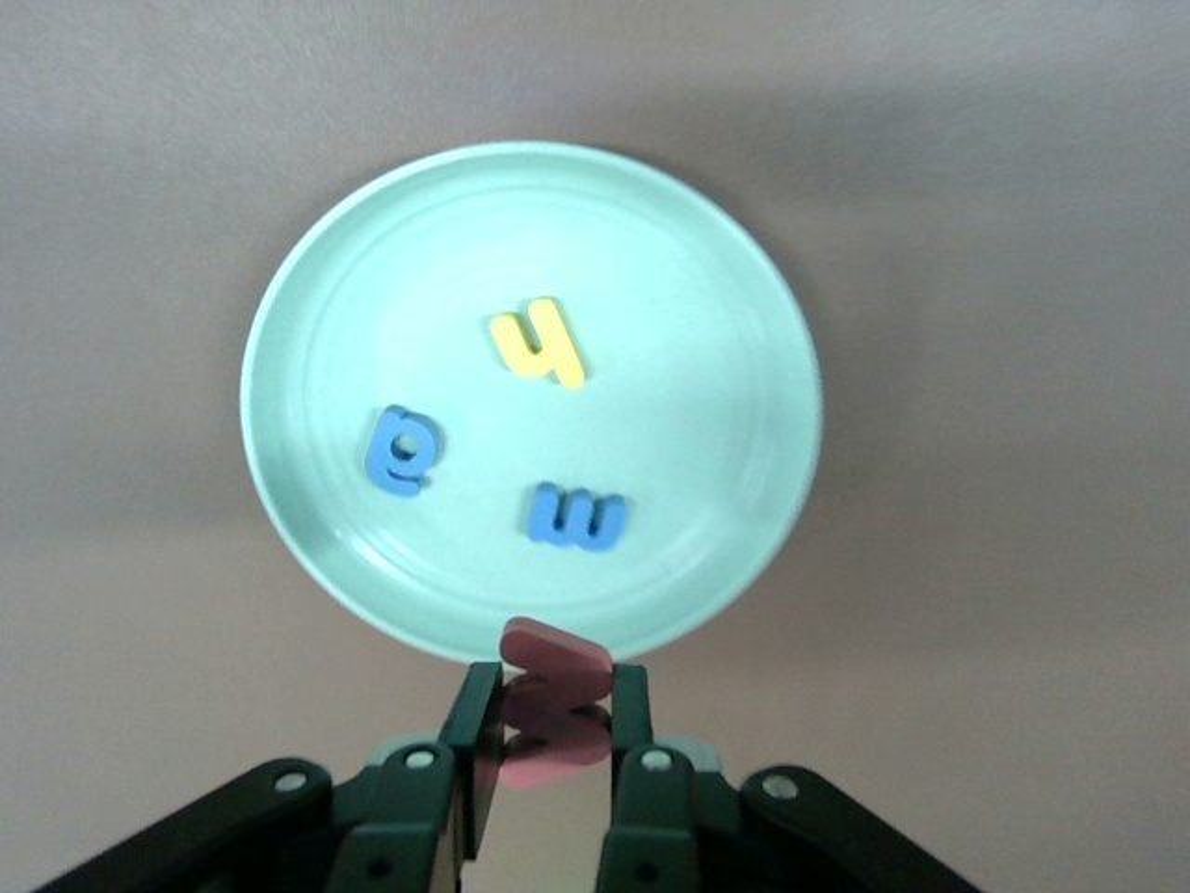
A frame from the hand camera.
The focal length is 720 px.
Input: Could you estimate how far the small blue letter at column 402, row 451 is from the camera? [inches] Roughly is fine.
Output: 11
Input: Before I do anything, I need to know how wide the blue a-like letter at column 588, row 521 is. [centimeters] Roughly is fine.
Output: 2
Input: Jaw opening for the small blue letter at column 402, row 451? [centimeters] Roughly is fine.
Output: 2
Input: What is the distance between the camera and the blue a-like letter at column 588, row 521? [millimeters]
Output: 285
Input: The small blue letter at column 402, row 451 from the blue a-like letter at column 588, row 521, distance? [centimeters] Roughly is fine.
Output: 8
